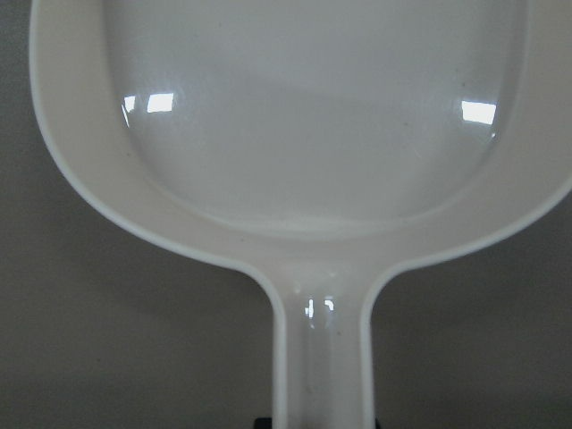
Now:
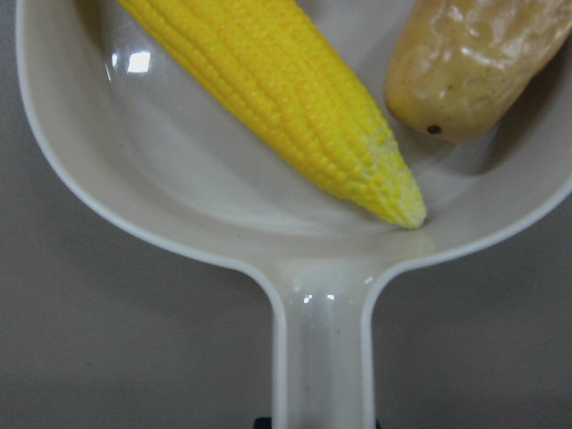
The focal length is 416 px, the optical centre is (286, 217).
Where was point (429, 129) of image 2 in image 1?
moved
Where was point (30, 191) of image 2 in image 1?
[34, 194]
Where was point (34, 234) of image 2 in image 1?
[38, 236]
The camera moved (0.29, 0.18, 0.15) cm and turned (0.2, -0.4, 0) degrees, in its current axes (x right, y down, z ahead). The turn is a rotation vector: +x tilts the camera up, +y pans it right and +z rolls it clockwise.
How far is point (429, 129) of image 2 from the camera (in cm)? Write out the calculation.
Same point in image 1: it moved, so can't triangulate
Estimated depth: about 16.7 cm
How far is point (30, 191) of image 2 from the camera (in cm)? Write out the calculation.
Same point in image 1: (34, 194)
Lens distortion: small
Corrected for the turn = (34, 194) rotated by (-0.2, 0.4, 0) degrees = (38, 196)
Disparity in x = 38 - 30 = 8 px, too small to triangulate
Estimated depth: about 19.8 cm
